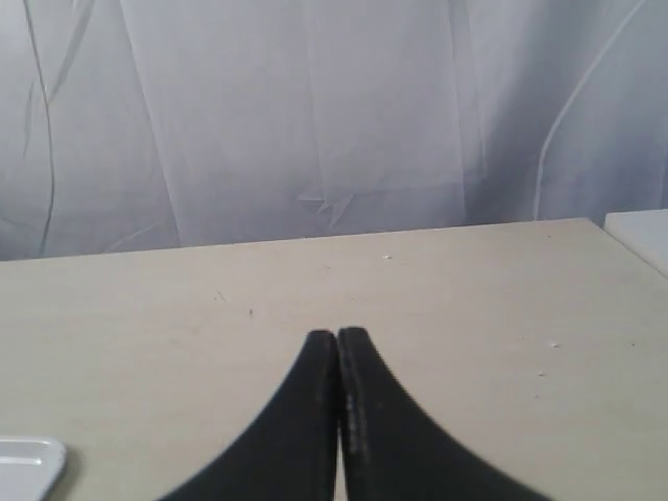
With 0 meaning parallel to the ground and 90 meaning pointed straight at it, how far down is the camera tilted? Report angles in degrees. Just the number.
25

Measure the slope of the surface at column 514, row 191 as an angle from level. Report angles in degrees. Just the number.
87

